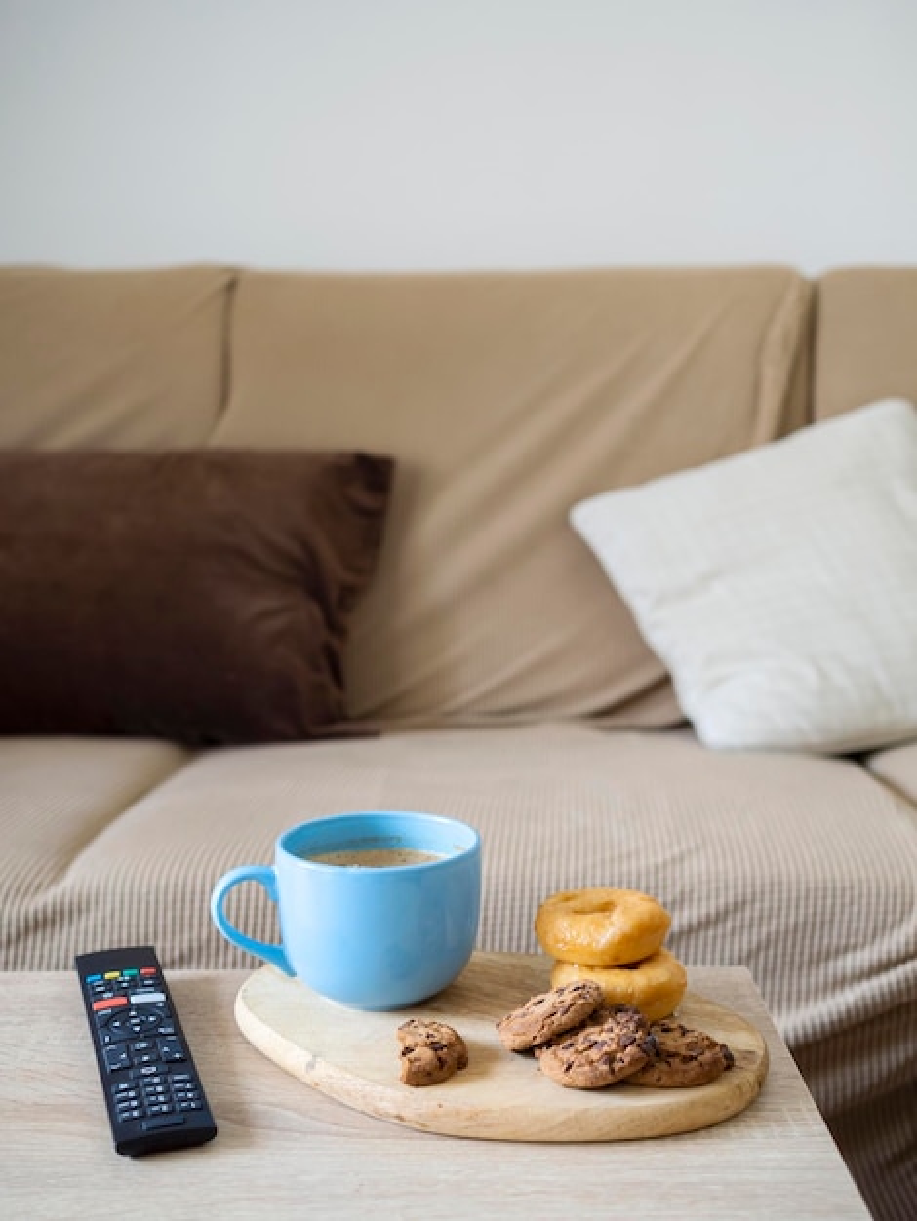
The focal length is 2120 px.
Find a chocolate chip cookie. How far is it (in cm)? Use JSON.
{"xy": [599, 1050], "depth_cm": 106.5}
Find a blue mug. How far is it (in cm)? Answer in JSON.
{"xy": [367, 905], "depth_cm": 111.3}
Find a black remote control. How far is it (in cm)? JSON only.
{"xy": [143, 1054], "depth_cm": 110.7}
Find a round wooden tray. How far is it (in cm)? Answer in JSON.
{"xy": [490, 1067], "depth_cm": 108.5}
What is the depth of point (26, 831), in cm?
167.2
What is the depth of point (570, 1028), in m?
1.097
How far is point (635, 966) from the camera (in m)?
1.156
